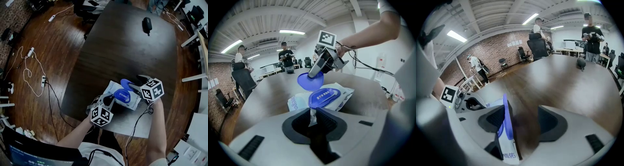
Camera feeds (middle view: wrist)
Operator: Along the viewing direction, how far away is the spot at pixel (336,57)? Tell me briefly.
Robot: Its depth is about 160 mm.
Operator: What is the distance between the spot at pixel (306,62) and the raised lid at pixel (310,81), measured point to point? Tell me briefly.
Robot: 3693 mm
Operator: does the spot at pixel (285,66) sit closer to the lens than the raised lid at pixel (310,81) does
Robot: Nope
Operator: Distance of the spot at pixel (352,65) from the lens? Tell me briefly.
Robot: 1643 mm.
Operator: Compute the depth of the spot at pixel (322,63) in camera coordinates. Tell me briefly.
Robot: 160 mm from the camera.
